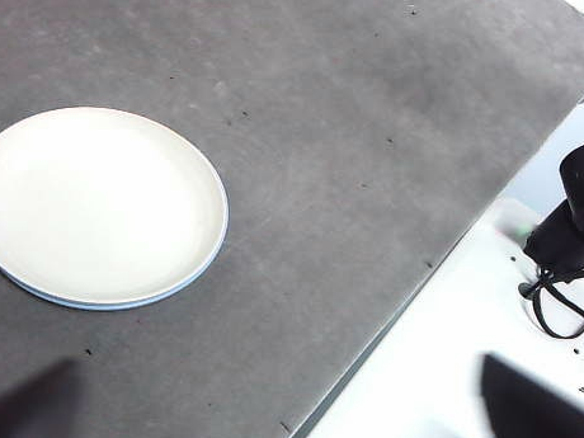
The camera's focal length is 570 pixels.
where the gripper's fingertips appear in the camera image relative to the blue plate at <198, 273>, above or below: Below.
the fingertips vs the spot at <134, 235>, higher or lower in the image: Lower.
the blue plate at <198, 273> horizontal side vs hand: Left.
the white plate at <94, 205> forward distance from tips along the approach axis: 372mm.
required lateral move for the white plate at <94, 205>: Left.
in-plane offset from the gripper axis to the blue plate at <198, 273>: 70mm left, then 131mm down.
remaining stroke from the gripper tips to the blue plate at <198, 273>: 335mm.
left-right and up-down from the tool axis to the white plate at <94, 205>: 163mm left, then 82mm down.
